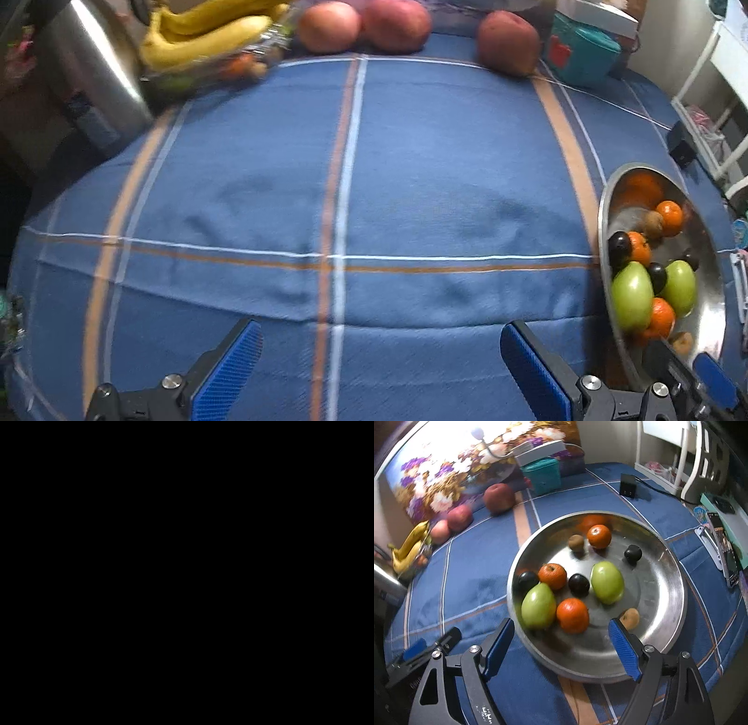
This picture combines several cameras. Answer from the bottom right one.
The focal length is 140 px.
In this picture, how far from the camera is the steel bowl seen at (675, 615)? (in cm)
About 13.0cm.

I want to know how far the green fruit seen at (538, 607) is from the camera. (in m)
About 0.146m.

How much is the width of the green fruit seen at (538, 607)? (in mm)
About 39mm.

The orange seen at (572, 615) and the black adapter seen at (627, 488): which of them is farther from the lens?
The black adapter.

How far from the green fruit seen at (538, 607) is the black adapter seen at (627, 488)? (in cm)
About 31.1cm.

